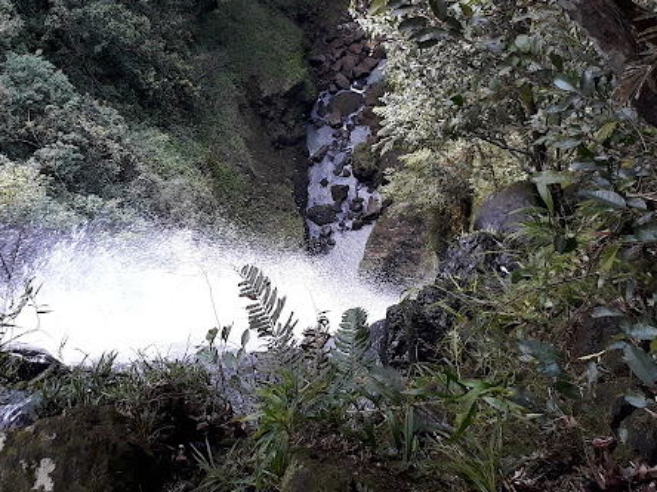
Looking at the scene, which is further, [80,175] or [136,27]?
[136,27]

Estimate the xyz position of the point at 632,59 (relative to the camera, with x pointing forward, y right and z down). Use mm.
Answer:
(2097, 834, -518)

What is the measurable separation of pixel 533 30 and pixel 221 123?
8.63 meters

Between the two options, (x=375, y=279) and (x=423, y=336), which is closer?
(x=423, y=336)

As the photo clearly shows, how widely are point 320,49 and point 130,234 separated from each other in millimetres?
7332

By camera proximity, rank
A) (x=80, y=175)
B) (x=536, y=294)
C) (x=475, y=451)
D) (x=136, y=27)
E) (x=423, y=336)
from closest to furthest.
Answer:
(x=475, y=451)
(x=536, y=294)
(x=423, y=336)
(x=80, y=175)
(x=136, y=27)

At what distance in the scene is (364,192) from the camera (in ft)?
37.2

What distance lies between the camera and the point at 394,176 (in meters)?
9.14

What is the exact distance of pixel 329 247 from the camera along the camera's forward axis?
10.5 m

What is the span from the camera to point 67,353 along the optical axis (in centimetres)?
539

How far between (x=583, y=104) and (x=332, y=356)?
3.96 feet

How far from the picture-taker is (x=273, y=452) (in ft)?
7.51

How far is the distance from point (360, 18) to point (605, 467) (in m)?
5.90

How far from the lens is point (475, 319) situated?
3355mm

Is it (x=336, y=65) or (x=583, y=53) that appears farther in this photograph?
(x=336, y=65)

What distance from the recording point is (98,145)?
893 centimetres

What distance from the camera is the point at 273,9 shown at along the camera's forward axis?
46.4ft

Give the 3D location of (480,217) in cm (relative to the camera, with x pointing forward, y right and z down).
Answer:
(687, 137, -27)

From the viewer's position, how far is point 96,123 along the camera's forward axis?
9.26 meters

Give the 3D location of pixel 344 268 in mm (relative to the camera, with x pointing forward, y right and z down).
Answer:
(9990, 191, 292)

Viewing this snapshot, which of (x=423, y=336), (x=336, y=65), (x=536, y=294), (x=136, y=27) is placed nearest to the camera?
(x=536, y=294)

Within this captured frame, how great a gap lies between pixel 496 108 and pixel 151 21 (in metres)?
6.95

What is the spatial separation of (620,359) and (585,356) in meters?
0.11
